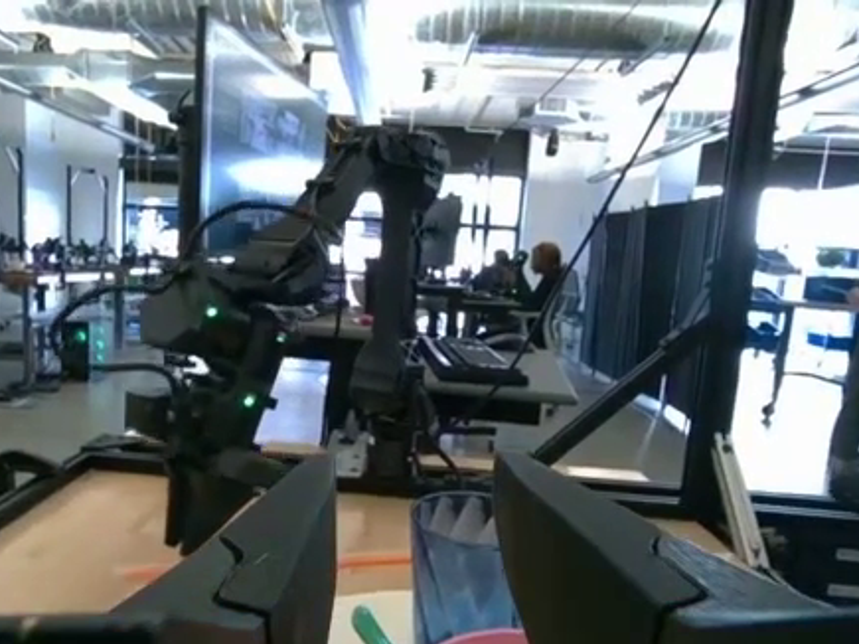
- Tell me the up/down offset of the cup at (459,569) relative to the end effector's line of sight in the wrist image. In meters, please.
- 0.190 m down in the wrist view.
- If the gripper moves 0.11 m in the direction it points, is it still short of the cup at (459,569), or not?
- Yes
- Exercise: find the lateral displacement from the fingertips to the cup at (459,569). In meters, please.
- 0.053 m right, roughly.
